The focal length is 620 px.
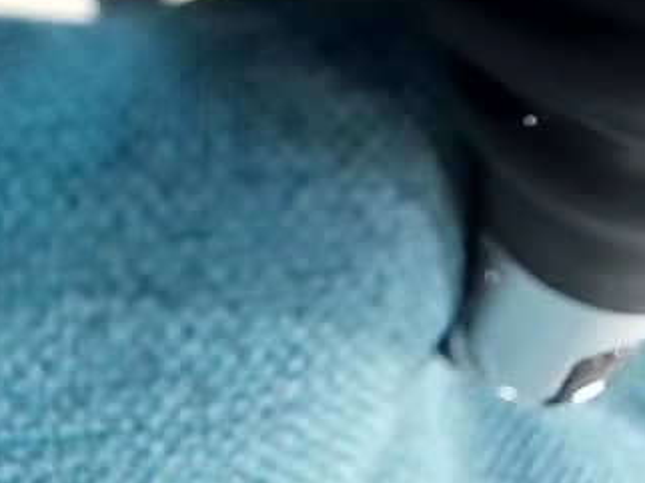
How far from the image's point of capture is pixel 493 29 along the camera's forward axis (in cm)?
6.7

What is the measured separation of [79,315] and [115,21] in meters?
0.040

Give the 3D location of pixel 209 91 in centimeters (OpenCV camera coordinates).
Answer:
(-1.4, -1.9, 7.7)

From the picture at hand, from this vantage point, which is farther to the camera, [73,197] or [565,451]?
[565,451]

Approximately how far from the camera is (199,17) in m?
0.083

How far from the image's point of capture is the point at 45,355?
0.234ft

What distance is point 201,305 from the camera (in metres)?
0.075

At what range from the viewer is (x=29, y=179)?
7.2 centimetres

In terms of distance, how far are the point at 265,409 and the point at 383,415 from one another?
0.016 metres

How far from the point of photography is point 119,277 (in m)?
0.073

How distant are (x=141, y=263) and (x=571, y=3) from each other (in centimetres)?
5.5

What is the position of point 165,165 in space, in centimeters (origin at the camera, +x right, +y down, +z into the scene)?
(-1.9, -0.9, 7.5)

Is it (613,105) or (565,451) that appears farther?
(565,451)

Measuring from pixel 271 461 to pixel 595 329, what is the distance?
0.042 metres

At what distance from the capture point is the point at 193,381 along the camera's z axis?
0.074 meters

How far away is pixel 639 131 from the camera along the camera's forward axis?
0.063 metres

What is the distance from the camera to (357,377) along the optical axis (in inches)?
3.09

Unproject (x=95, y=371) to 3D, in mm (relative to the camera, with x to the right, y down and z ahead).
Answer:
(-26, 15, 72)

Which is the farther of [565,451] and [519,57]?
[565,451]

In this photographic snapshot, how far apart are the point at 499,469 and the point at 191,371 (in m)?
0.051
